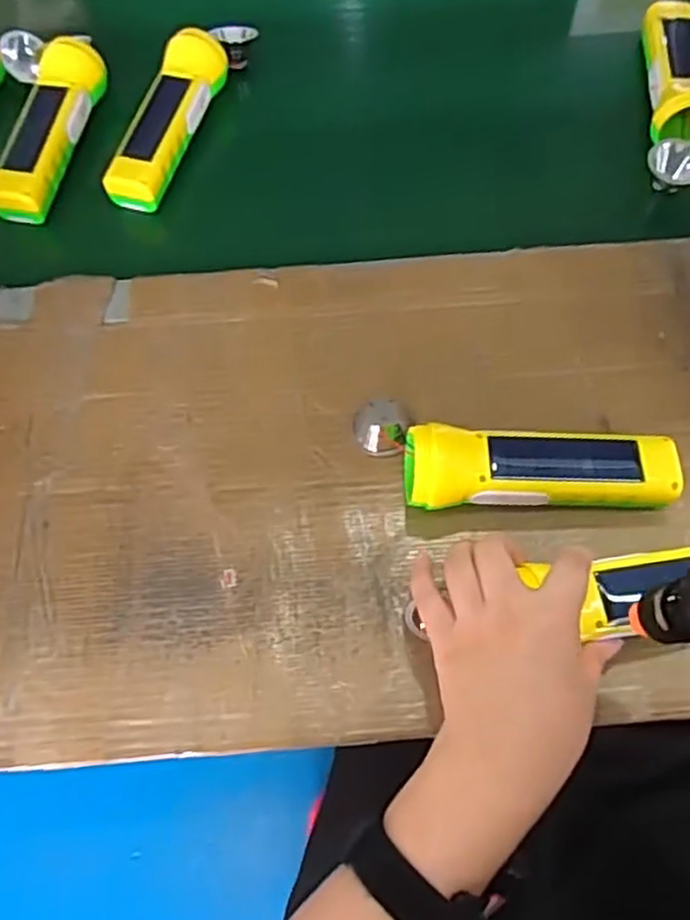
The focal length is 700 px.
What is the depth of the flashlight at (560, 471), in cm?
42.8
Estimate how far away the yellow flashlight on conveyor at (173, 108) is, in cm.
58.3
